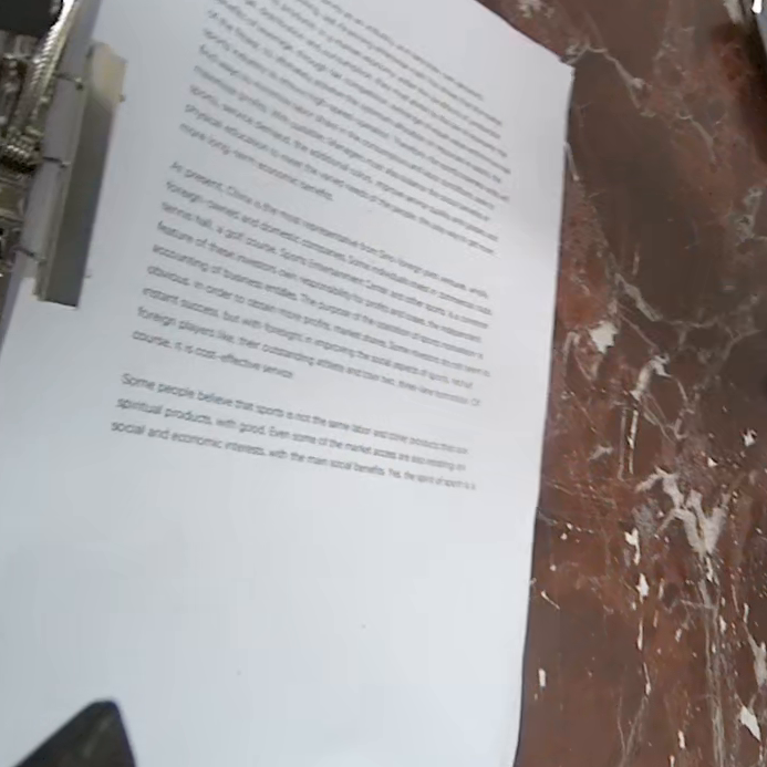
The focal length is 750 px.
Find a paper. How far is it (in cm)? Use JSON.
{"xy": [252, 489], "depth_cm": 24.5}
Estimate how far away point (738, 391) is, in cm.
48.3
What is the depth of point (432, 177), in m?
0.31
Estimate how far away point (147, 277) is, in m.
0.23
